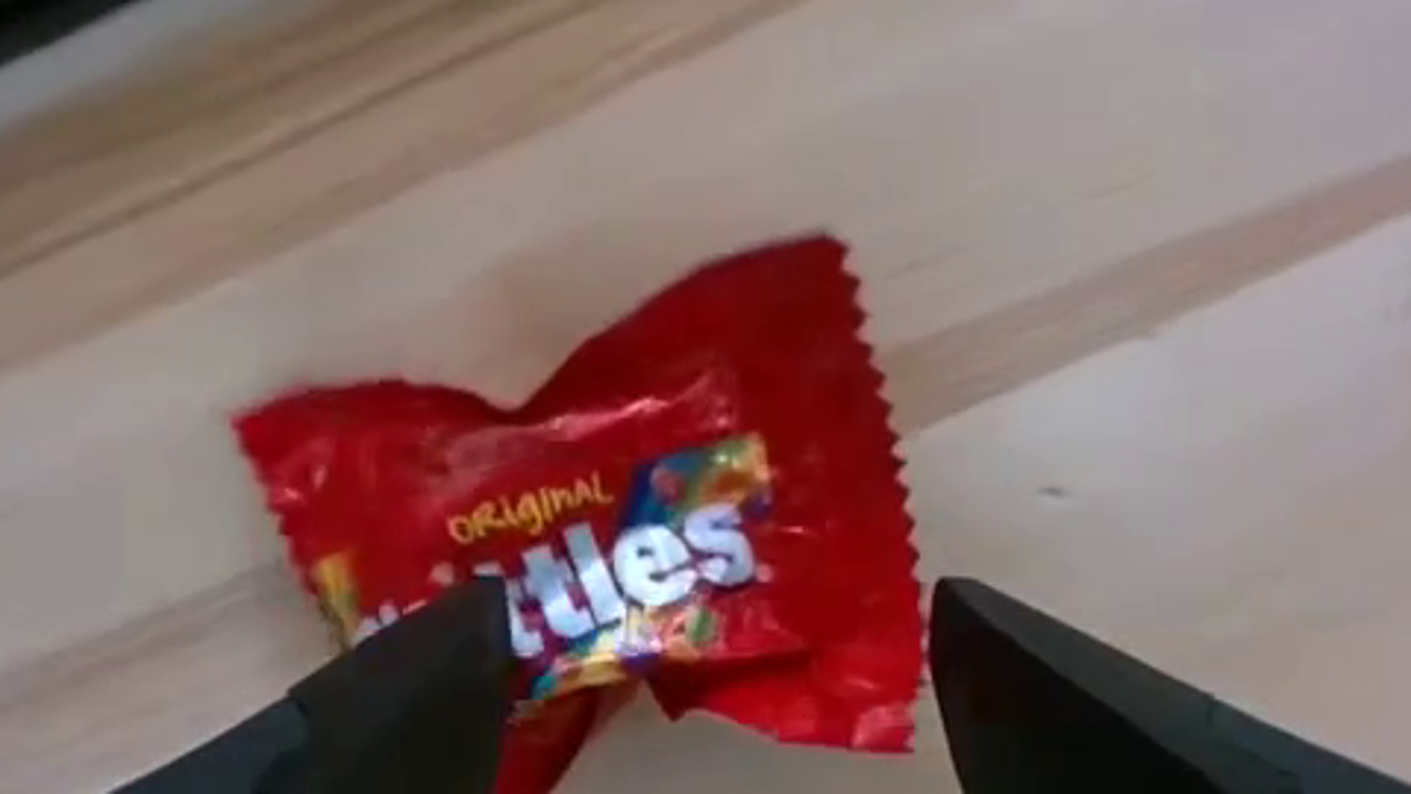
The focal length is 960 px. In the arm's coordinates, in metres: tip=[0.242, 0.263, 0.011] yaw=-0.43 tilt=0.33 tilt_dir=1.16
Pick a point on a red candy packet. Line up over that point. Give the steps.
Red candy packet: at (612, 548)
Going straight down, the gripper lands at: (731, 626)
Offset right in the picture ≈ -0.014 m
Offset up in the picture ≈ 0.009 m
Picture right, in the arm's axes = (cos(yaw), sin(yaw)) = (cos(-0.43), sin(-0.43)) = (0.909, -0.417)
Picture up, in the arm's axes = (-sin(yaw), cos(yaw)) = (0.417, 0.909)
Move = offset right × picture right + offset up × picture up = -0.014 × (0.909, -0.417) + 0.009 × (0.417, 0.909) = (-0.009, 0.014) m
New position = tip + move = (0.242, 0.263) + (-0.009, 0.014) = (0.233, 0.277) m
Distance to move = √((-0.009)² + 0.014²) = 0.017 m
Lined up before moving (within 0.02 m)? 0.017 < 0.02, so yes
